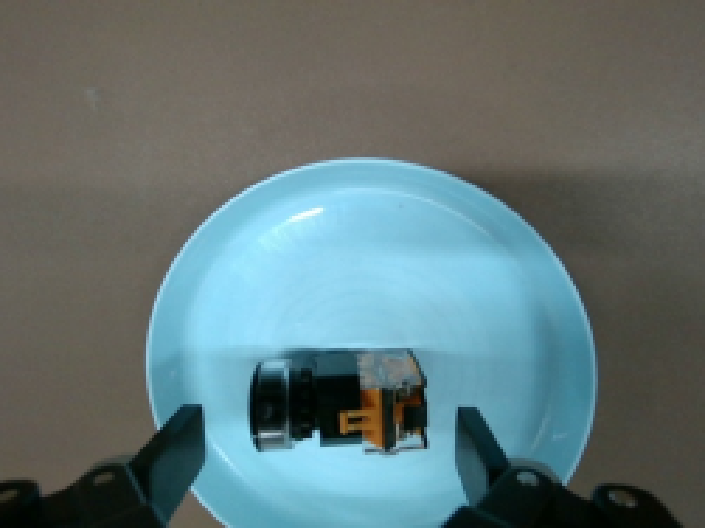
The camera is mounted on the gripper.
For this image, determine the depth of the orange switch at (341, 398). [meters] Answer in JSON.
{"result_m": 0.160}
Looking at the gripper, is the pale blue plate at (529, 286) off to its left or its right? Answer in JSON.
{"result": "right"}
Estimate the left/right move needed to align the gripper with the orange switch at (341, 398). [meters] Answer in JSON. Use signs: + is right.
{"right_m": 0.005}
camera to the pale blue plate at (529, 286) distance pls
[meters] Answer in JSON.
{"result_m": 0.171}
